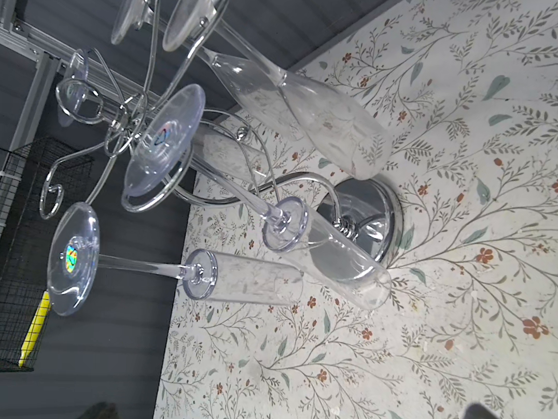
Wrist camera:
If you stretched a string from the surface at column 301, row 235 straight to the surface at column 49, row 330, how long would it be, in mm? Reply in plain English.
Measured in 3D, the distance from the surface at column 301, row 235 to the surface at column 49, row 330 is 698 millimetres.
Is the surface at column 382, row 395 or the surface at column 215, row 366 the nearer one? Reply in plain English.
Of the two, the surface at column 382, row 395 and the surface at column 215, row 366, the one nearest the camera is the surface at column 382, row 395.
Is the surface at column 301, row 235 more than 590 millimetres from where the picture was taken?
no
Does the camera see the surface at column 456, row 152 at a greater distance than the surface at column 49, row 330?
no
